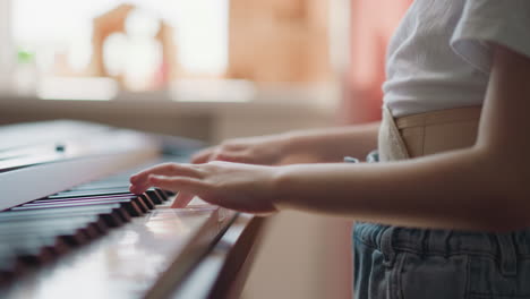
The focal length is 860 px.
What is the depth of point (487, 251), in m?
0.59
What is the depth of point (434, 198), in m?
0.52
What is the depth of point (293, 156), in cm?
76.7
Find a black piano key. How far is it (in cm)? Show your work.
Location: (62, 205)
Opposite edges: (13, 207), (140, 210)
Span in the image = √((140 - 13)² + (210 - 207)²) = 127 px
Real span ≈ 9.0 cm
Distance from the camera = focal length × real span / span in the image = 860 × 9.0 / 127 = 60.9 cm
